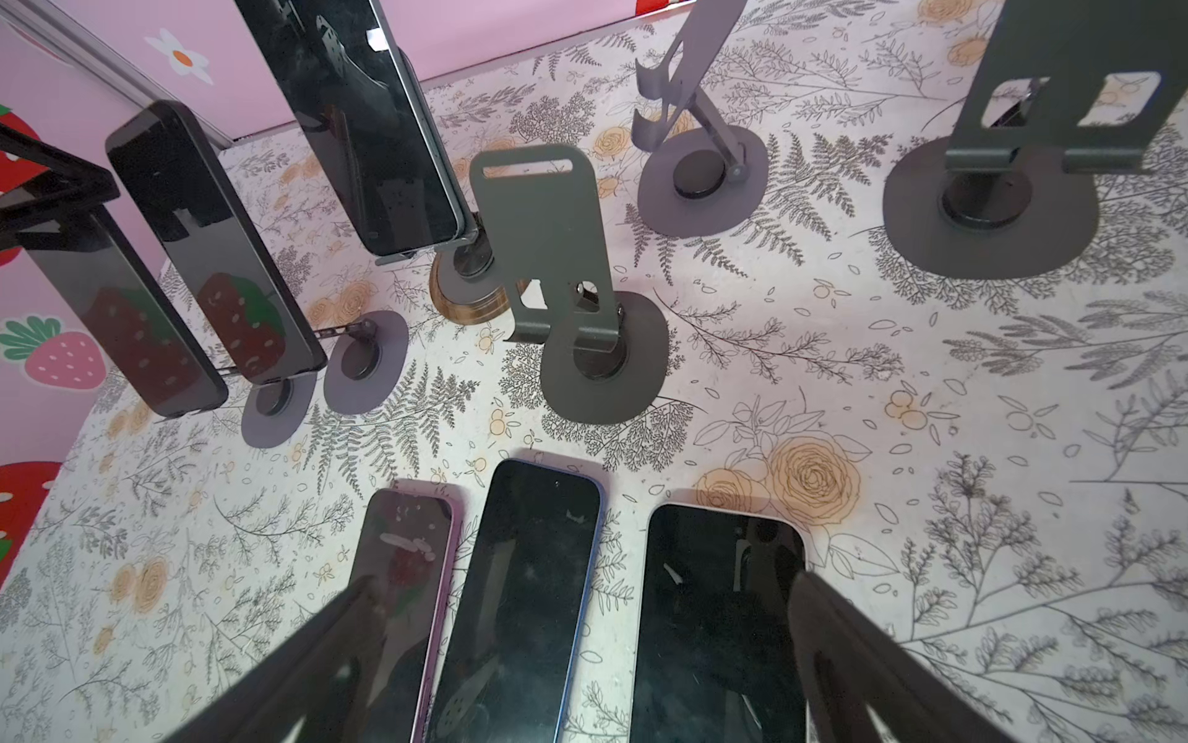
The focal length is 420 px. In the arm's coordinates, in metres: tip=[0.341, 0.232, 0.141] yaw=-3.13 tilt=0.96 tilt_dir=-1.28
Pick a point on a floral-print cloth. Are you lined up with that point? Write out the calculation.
Floral-print cloth: at (955, 424)
Going straight down, the gripper lands at: (674, 584)
Gap right in the image ≈ 0.129 m
Gap up in the image ≈ 0.060 m
Image right, in the arm's axes = (cos(yaw), sin(yaw)) = (cos(-3.13), sin(-3.13)) = (-1.000, -0.012)
Image up, in the arm's axes = (-sin(yaw), cos(yaw)) = (0.012, -1.000)
Move = gap right × image right + gap up × image up = 0.129 × (-1.000, -0.012) + 0.060 × (0.012, -1.000) = (-0.128, -0.062) m
Target = tip + move = (0.341, 0.232) + (-0.128, -0.062) = (0.213, 0.170) m
Distance to move = √((-0.128)² + (-0.062)²) = 0.142 m
Lined up (within 0.02 m)? 0.142 ≥ 0.02, so no
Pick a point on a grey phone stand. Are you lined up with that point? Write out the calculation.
Grey phone stand: at (600, 329)
Going straight down, the gripper lands at: (674, 584)
Gap right in the image ≈ -0.016 m
Gap up in the image ≈ 0.103 m
Image right, in the arm's axes = (cos(yaw), sin(yaw)) = (cos(-3.13), sin(-3.13)) = (-1.000, -0.012)
Image up, in the arm's axes = (-sin(yaw), cos(yaw)) = (0.012, -1.000)
Move = gap right × image right + gap up × image up = -0.016 × (-1.000, -0.012) + 0.103 × (0.012, -1.000) = (0.017, -0.103) m
Target = tip + move = (0.341, 0.232) + (0.017, -0.103) = (0.358, 0.129) m
Distance to move = √(0.017² + (-0.103)²) = 0.104 m
Lined up (within 0.02 m)? 0.104 ≥ 0.02, so no
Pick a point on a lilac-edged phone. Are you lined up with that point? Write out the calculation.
Lilac-edged phone: at (406, 548)
Going straight down, the gripper lands at: (674, 584)
Gap right in the image ≈ -0.159 m
Gap up in the image ≈ 0.019 m
Image right, in the arm's axes = (cos(yaw), sin(yaw)) = (cos(-3.13), sin(-3.13)) = (-1.000, -0.012)
Image up, in the arm's axes = (-sin(yaw), cos(yaw)) = (0.012, -1.000)
Move = gap right × image right + gap up × image up = -0.159 × (-1.000, -0.012) + 0.019 × (0.012, -1.000) = (0.159, -0.017) m
Target = tip + move = (0.341, 0.232) + (0.159, -0.017) = (0.500, 0.215) m
Distance to move = √(0.159² + (-0.017)²) = 0.160 m
Lined up (within 0.02 m)? 0.160 ≥ 0.02, so no
